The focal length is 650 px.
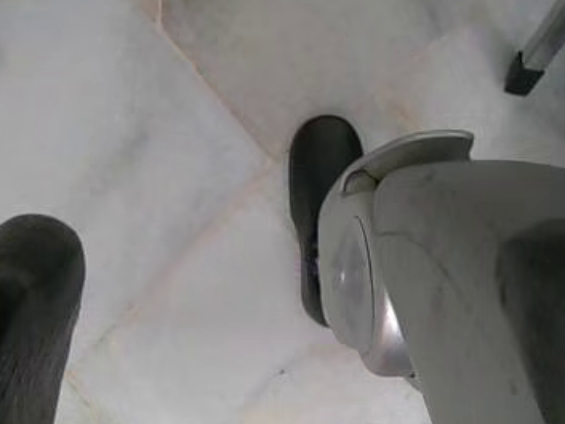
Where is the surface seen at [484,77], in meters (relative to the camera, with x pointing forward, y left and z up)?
(0.601, -0.181, 0.121)

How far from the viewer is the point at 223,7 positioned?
0.589 metres

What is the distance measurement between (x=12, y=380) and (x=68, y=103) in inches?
22.11

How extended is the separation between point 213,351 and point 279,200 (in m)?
0.154

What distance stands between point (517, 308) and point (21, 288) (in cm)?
7.0

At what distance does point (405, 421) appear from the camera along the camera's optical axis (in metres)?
0.622

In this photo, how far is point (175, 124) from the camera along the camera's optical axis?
0.596 m

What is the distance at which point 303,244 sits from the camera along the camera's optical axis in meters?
0.593

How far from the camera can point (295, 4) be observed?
0.591 metres

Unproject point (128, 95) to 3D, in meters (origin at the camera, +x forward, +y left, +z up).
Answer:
(0.593, 0.141, 0.107)

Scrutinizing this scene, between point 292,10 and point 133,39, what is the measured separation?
14.5cm

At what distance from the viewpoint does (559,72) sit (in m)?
0.603

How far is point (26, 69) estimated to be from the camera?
1.928ft

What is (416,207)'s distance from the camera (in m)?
0.198

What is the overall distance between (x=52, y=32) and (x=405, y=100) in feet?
1.072

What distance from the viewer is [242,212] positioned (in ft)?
1.984

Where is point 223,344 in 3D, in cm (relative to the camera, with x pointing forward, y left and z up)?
(61.3, 5.6, -12.5)

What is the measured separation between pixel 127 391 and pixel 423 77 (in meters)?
0.400
